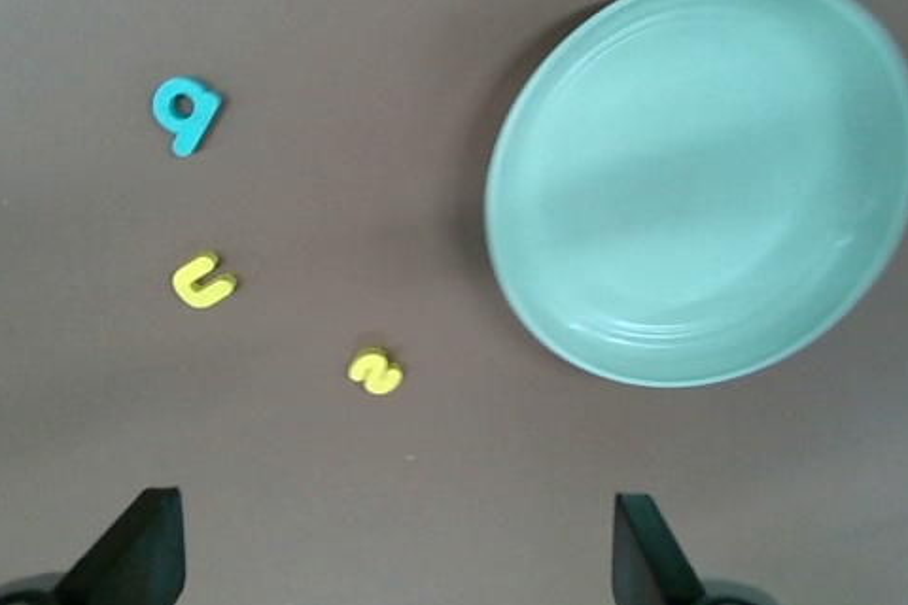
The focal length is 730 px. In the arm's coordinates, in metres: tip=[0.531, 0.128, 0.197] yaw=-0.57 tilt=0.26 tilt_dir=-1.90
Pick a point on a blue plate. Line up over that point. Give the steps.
Blue plate: pixel (702, 184)
Where the gripper would land: (399, 218)
Gap right in the picture ≈ 0.146 m
Gap up in the picture ≈ 0.014 m
Picture right, in the arm's axes = (cos(yaw), sin(yaw)) = (cos(-0.57), sin(-0.57)) = (0.842, -0.540)
Picture up, in the arm's axes = (-sin(yaw), cos(yaw)) = (0.540, 0.842)
Move = gap right * picture right + gap up * picture up = 0.146 * (0.842, -0.540) + 0.014 * (0.540, 0.842) = (0.130, -0.067) m
New position = tip + move = (0.531, 0.128) + (0.130, -0.067) = (0.661, 0.061) m
Distance to move = sqrt(0.130^2 + (-0.067)^2) = 0.146 m
Lined up before moving (within 0.02 m)? 0.146 >= 0.02, so no
